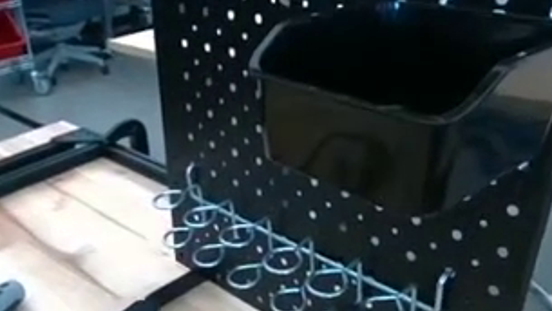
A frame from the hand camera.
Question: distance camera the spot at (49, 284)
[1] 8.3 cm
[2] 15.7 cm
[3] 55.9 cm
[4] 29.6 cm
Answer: [3]

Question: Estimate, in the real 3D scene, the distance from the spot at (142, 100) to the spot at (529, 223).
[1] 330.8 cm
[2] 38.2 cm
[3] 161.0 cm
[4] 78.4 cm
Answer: [1]

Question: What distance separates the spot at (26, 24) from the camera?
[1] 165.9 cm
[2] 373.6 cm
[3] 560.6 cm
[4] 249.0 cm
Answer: [2]

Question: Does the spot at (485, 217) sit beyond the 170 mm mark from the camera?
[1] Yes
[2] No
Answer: [1]

